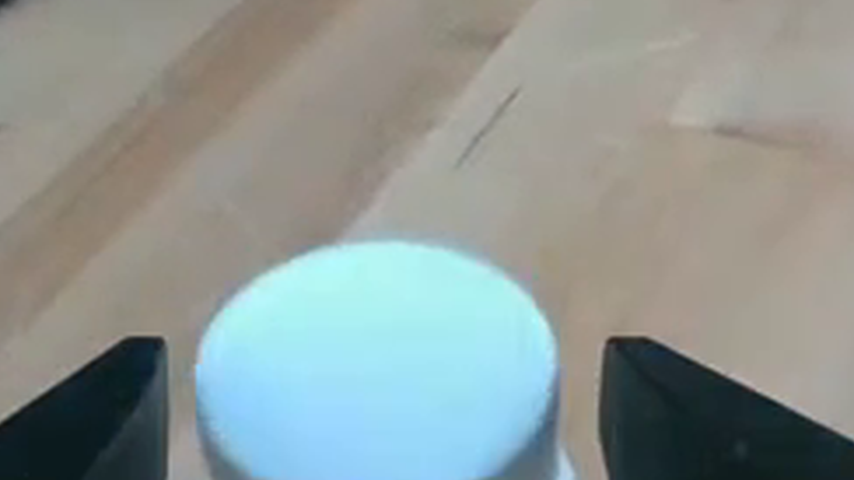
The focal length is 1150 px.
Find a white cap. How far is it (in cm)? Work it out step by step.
Position in the image: (383, 352)
Endpoints: (201, 430), (554, 430)
Size in pixels = 554 - 201 = 353 px
True size ~ 3.2 cm
Distance = focal length * true size / size in pixels = 1150 * 3.2 / 353 = 10.4 cm
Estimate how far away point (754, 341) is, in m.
0.197
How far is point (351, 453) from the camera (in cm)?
9.9
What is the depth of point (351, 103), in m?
0.269
